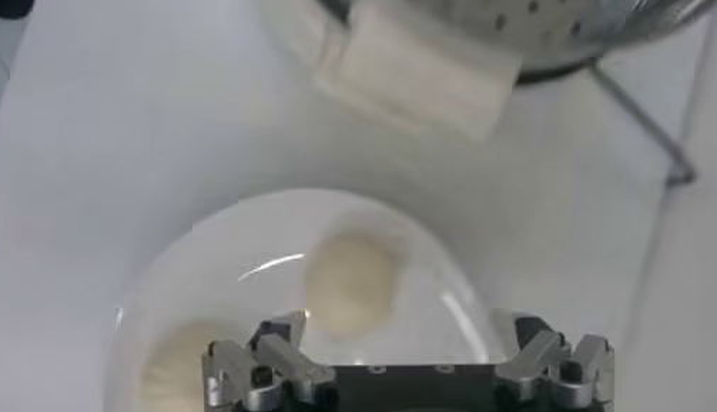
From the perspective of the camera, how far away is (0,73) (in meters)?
0.817

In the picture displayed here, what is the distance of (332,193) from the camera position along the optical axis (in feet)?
1.251

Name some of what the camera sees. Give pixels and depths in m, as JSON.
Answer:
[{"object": "plate", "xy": [225, 264], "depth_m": 0.377}]

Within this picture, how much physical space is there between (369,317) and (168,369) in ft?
0.543

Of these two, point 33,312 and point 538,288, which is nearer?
point 33,312

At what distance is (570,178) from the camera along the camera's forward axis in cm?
45.5

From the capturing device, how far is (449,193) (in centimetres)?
42.7

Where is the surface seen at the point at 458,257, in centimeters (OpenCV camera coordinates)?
(9.3, 4.7, 43.0)

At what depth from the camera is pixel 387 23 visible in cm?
20.8

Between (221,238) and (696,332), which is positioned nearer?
(221,238)

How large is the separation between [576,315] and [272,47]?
0.382 metres

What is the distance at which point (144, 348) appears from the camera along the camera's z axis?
364mm

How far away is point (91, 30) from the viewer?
36.4 cm

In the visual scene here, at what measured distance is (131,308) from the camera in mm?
355

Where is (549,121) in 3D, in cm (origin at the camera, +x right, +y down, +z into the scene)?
(18.6, -8.2, 44.9)

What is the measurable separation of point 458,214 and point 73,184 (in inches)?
12.43

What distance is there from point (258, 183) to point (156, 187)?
3.09 inches
